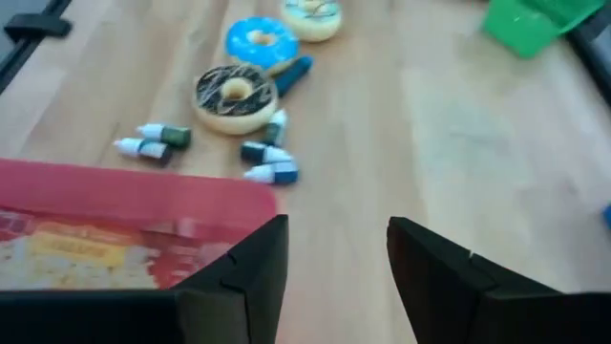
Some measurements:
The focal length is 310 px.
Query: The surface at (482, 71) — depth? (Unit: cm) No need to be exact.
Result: 43 cm
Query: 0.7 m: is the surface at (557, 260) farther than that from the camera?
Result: no
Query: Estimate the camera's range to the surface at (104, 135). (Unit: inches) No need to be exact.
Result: 11 in
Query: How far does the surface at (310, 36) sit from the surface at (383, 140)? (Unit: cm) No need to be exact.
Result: 17 cm
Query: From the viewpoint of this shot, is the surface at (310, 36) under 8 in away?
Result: no
